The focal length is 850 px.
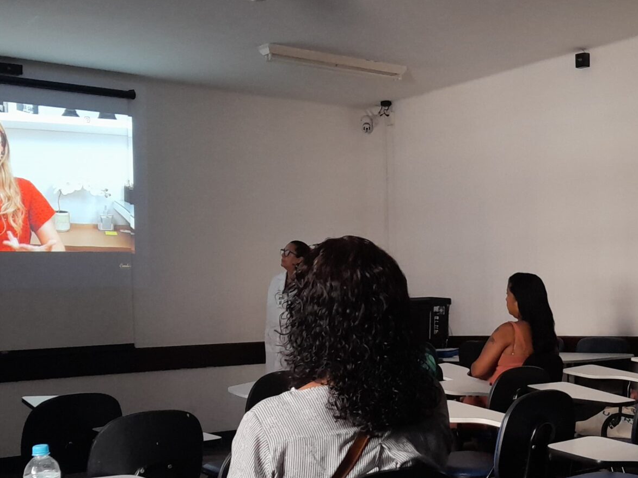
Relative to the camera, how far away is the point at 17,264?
6.75 m

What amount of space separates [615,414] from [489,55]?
3257 millimetres

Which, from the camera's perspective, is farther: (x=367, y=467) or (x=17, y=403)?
(x=17, y=403)

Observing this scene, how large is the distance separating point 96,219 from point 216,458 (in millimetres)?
2950

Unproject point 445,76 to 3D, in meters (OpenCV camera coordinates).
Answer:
(1.09, -1.40, 7.31)

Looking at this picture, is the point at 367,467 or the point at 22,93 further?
the point at 22,93

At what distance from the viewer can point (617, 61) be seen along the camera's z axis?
6279mm

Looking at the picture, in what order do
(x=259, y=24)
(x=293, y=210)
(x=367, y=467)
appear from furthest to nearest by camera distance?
(x=293, y=210) > (x=259, y=24) > (x=367, y=467)

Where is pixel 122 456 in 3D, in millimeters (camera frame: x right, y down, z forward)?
(-634, 713, 2831)

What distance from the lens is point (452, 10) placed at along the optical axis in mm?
5518

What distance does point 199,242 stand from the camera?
7571 mm

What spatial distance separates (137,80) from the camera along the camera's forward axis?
735 cm

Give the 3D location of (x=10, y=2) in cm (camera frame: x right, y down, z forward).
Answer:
(-182, -141, 547)

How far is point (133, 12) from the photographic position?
222 inches

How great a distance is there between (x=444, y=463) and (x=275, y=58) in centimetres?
486

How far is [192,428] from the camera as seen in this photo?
303cm

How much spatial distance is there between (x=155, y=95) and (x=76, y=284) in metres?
1.71

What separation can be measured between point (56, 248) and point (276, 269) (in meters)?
1.94

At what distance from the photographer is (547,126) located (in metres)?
6.84

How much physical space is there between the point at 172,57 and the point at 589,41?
3145 mm

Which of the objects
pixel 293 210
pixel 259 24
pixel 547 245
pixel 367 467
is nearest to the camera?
pixel 367 467

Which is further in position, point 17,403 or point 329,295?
point 17,403

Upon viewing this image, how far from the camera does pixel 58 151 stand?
692cm
